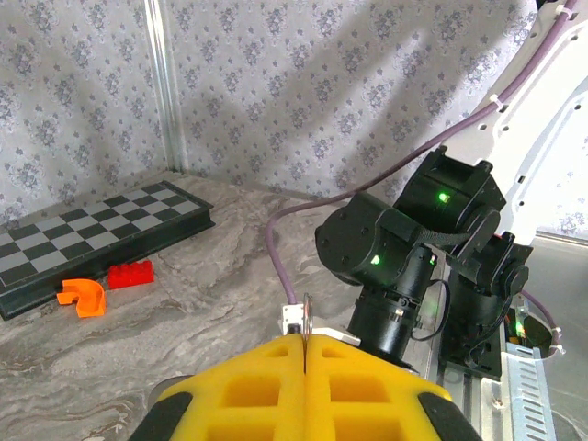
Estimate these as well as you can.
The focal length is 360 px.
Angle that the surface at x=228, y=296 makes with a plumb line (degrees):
90
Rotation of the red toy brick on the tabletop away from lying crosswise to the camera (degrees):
17
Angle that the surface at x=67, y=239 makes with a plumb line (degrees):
90
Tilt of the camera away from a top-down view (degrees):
60
